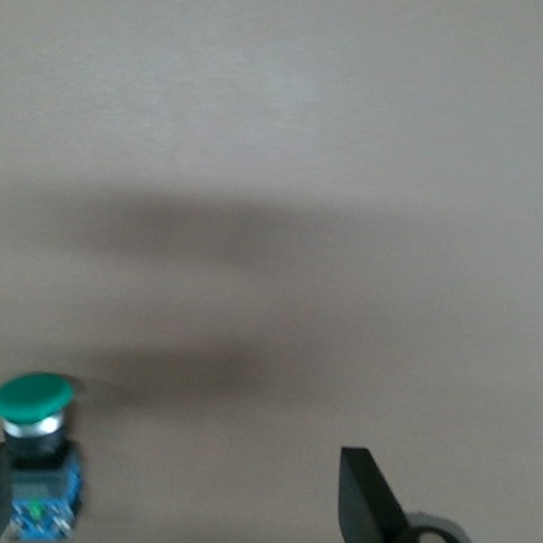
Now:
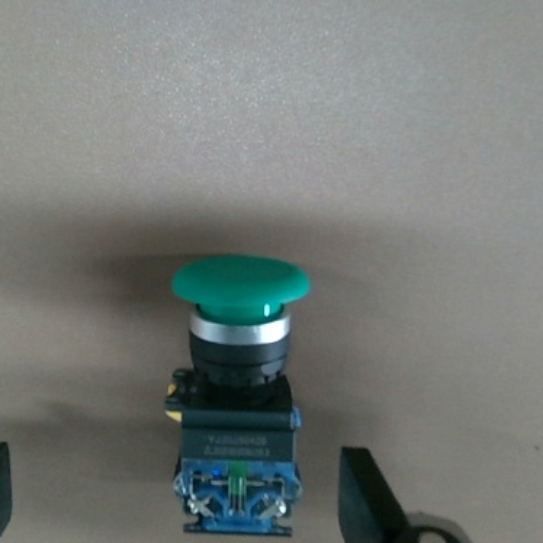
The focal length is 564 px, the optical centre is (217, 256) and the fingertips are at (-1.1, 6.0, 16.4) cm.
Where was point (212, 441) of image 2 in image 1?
[18, 490]
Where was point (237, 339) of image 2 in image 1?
[26, 433]
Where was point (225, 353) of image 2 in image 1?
[19, 443]
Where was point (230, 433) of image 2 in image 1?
[27, 485]
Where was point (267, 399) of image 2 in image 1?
[54, 460]
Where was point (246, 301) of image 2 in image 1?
[28, 412]
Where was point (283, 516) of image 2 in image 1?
[70, 530]
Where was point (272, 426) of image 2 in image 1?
[51, 479]
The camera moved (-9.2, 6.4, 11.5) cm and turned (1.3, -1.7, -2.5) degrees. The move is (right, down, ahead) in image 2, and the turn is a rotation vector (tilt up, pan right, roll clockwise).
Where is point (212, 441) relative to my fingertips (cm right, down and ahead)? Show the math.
In image 1: (18, 490)
Lens distortion: small
Without the rotation = (18, 490) rotated by (-1.3, 1.7, 2.5) degrees = (25, 494)
Disparity in x = 25 - 212 = -187 px
Pixels from centre = 25 - 217 = -192 px
Depth = (focal length * move right - pixels from centre * move ahead) / disparity = (564 * (-9.2) - (-192) * 11.5) / (-187) = (-5188.8 - (-2208)) / (-187) = -2980.8 / (-187) = 15.9 cm
Right of the camera = (x - centre x) * depth / focal length = (212 - 217) * 15.9 / 564 = -0.1 cm
Down from the camera = (y - centre y) * depth / focal length = (441 - 256) * 15.9 / 564 = 5.2 cm
Offset = (right, down, depth) - fingertips = (-0.1, 5.2, 15.9) - (-1.1, 6.0, 16.4) = (1.0, -0.8, -0.5) cm
Between the fingers? yes
